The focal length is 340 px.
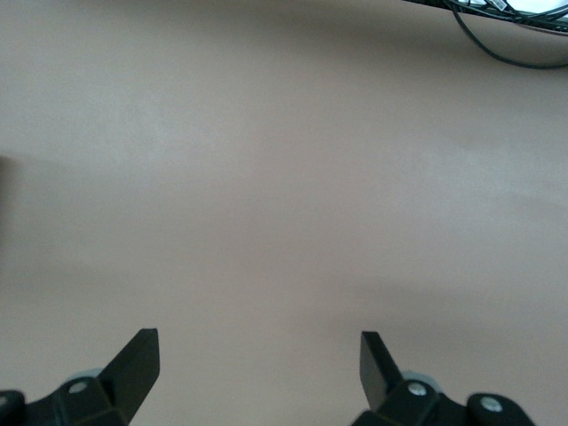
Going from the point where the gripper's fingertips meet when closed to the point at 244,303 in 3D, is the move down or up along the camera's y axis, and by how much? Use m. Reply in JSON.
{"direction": "down", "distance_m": 0.094}

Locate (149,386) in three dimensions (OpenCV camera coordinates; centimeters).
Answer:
(-5.6, 7.0, 13.9)

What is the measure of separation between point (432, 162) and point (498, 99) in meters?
0.158

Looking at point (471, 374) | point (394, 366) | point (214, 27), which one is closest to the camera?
point (394, 366)

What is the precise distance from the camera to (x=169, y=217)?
0.586 meters

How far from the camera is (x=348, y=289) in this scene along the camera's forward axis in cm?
60.0

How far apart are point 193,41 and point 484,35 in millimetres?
496

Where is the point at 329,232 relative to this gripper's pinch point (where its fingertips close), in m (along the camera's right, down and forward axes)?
(0.086, -0.029, 0.431)

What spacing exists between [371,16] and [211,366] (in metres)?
0.662

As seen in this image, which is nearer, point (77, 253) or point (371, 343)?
point (371, 343)

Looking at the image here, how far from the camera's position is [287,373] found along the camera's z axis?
0.604 m

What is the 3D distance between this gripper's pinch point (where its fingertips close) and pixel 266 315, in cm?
45.0

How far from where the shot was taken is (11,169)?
1.890ft

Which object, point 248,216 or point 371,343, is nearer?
point 371,343

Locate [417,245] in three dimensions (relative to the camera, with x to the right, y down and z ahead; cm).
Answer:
(23.0, 5.4, 59.9)

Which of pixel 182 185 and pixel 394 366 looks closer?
pixel 394 366

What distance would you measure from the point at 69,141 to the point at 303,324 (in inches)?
19.96

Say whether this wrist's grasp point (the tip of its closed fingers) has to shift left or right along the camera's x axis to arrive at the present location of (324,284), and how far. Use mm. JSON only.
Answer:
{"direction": "right", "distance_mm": 77}

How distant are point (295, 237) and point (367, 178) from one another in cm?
16.0

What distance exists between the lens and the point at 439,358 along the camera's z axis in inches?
24.00

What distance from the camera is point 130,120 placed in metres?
0.577

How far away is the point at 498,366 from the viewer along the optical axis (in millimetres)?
612

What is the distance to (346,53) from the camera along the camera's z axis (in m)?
0.580

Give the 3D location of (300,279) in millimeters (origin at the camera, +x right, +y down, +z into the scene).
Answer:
(25, 112, 597)

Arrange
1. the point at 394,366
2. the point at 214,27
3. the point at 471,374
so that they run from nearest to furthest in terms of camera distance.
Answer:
the point at 394,366
the point at 214,27
the point at 471,374

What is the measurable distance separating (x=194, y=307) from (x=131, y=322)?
0.113 meters

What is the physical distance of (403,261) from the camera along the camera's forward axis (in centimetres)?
60.0
